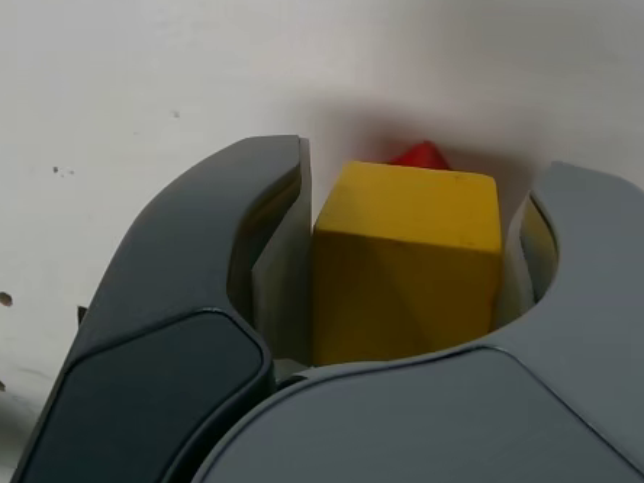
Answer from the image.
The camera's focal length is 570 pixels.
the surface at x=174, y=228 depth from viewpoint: 3.6 in
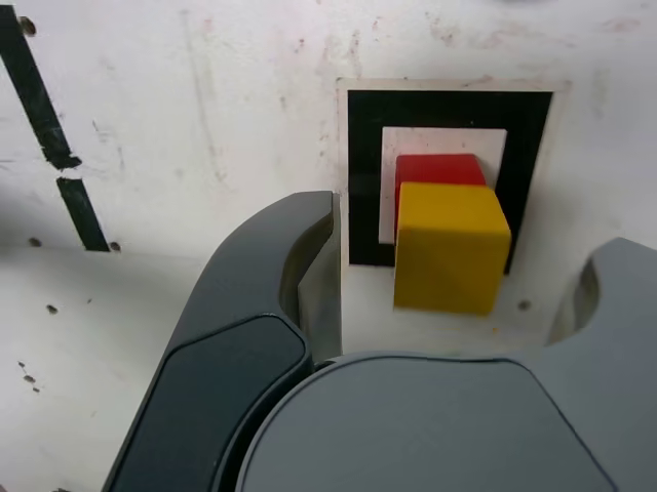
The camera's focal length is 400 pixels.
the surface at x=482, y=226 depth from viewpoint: 5.8 in
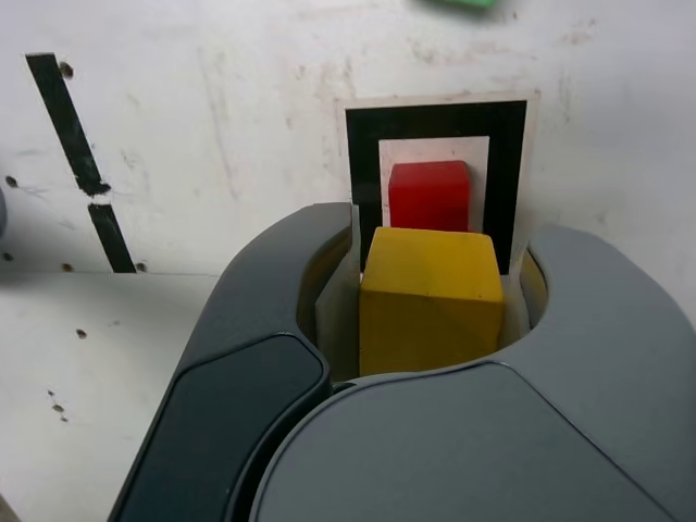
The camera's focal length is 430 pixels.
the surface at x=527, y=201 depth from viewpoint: 9.8 in
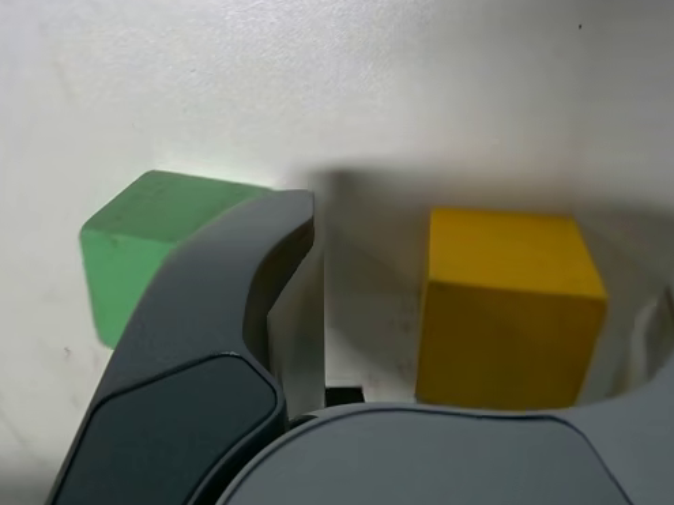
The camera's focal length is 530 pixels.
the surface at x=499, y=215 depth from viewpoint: 6.0 in
